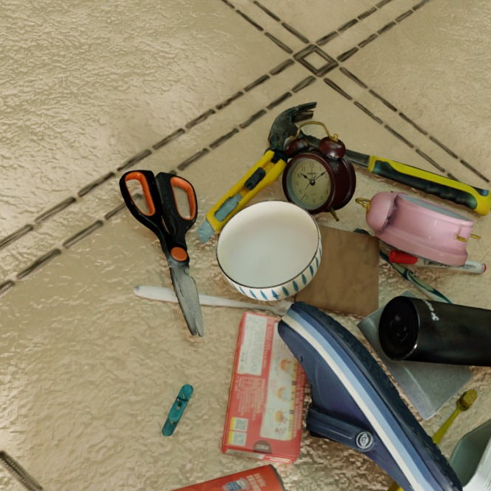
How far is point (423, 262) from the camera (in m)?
0.856
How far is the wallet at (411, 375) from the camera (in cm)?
77.5
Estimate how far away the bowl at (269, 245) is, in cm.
75.8
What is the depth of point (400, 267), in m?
0.842
